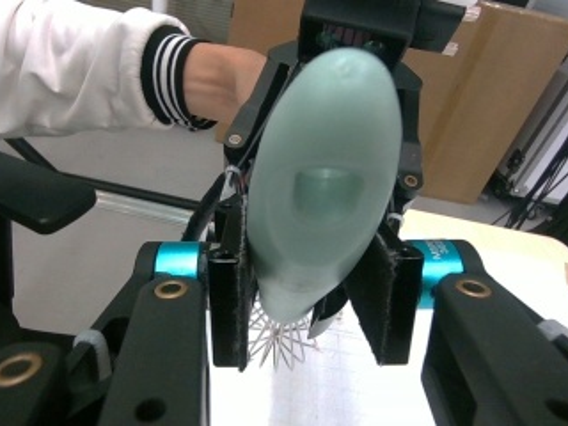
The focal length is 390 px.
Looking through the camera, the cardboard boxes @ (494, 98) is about 186.5 cm away.
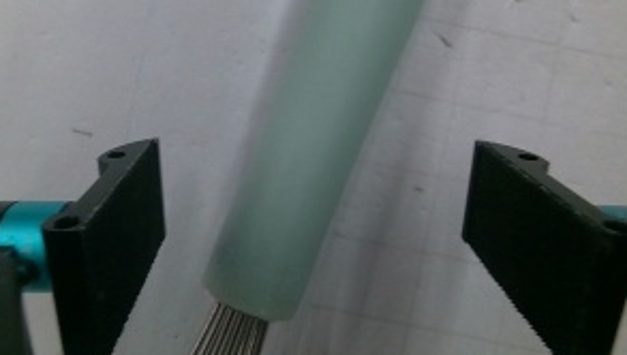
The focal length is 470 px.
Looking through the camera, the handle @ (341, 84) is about 9.7 cm away.
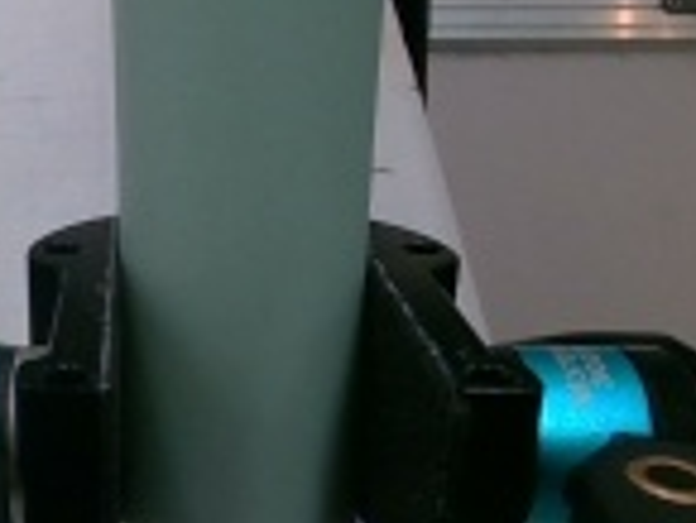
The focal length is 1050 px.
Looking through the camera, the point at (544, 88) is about 135.7 cm away.
